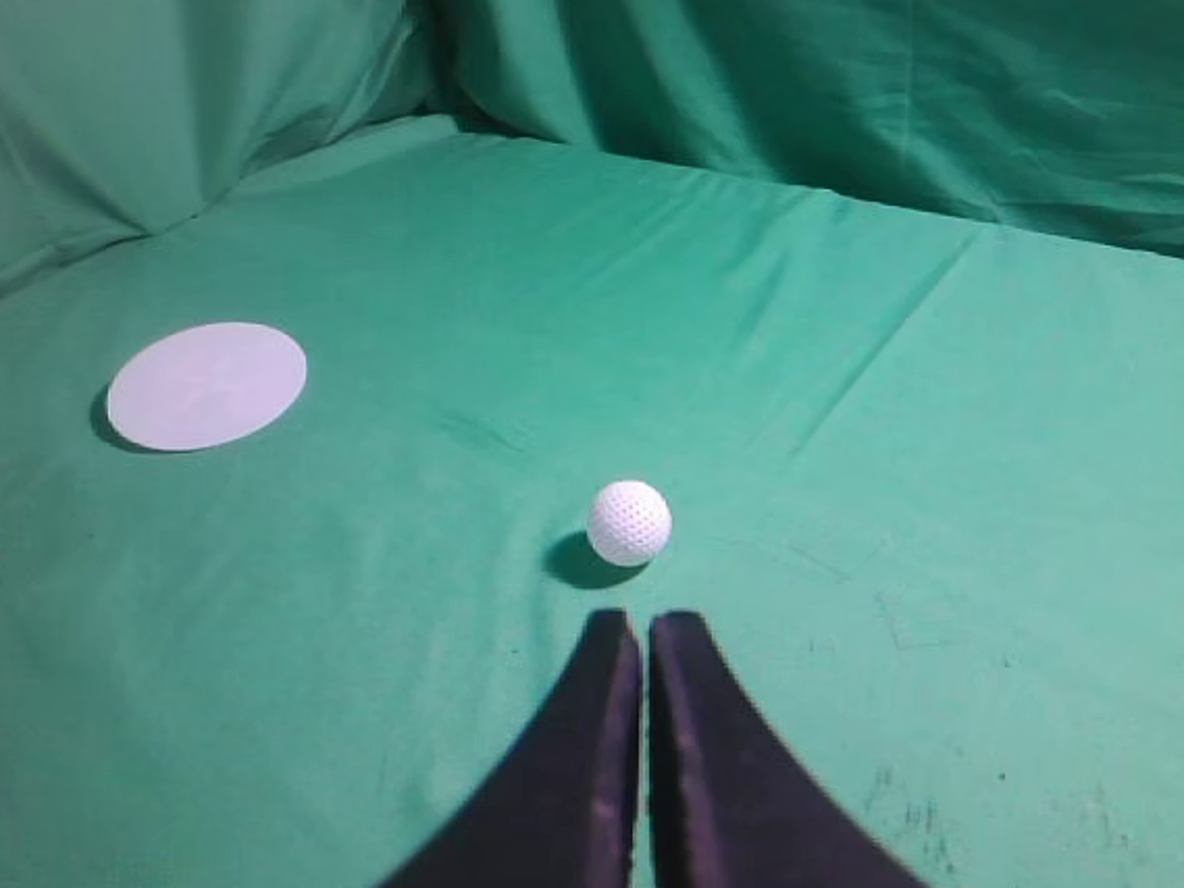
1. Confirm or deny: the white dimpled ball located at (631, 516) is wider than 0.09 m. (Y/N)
N
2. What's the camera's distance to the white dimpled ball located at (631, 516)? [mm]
471 mm
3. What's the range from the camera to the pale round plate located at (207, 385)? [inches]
25.8 in
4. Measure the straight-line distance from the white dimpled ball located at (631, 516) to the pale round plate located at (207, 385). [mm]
336 mm
